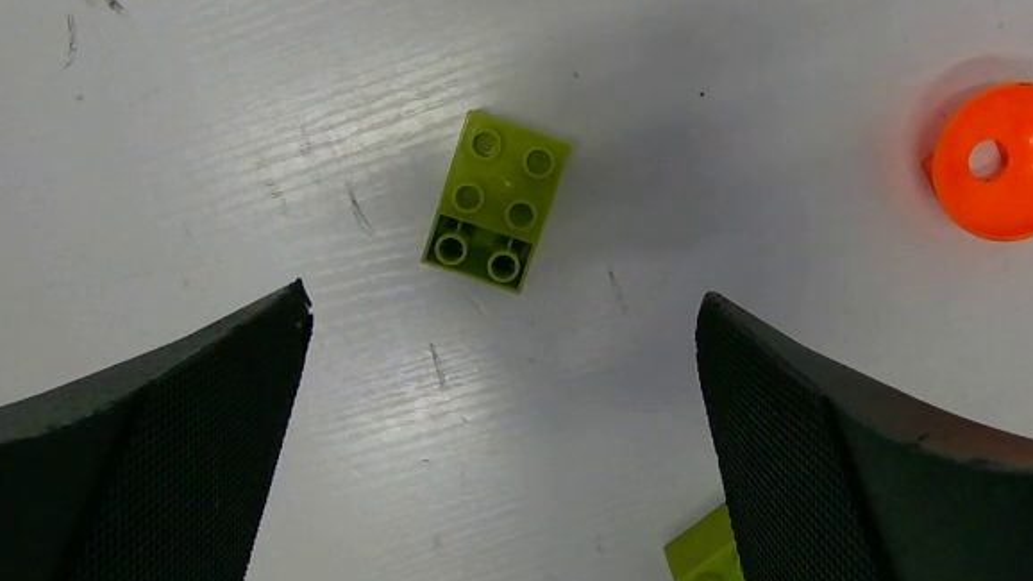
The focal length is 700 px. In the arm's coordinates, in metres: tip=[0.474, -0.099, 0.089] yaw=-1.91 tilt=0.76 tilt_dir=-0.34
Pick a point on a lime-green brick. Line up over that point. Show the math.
Lime-green brick: pixel (497, 202)
Where the gripper would land: (507, 255)
Gap right in the picture ≈ -0.003 m
Gap up in the picture ≈ 0.016 m
Picture right, in the arm's axes = (cos(yaw), sin(yaw)) = (cos(-1.91), sin(-1.91)) = (-0.333, -0.943)
Picture up, in the arm's axes = (-sin(yaw), cos(yaw)) = (0.943, -0.333)
Move = gap right × picture right + gap up × picture up = -0.003 × (-0.333, -0.943) + 0.016 × (0.943, -0.333) = (0.016, -0.002) m
New position = tip + move = (0.474, -0.099) + (0.016, -0.002) = (0.490, -0.101) m
Distance to move = √(0.016² + (-0.002)²) = 0.016 m
Lined up before moving (within 0.02 m)? 0.016 < 0.02, so yes
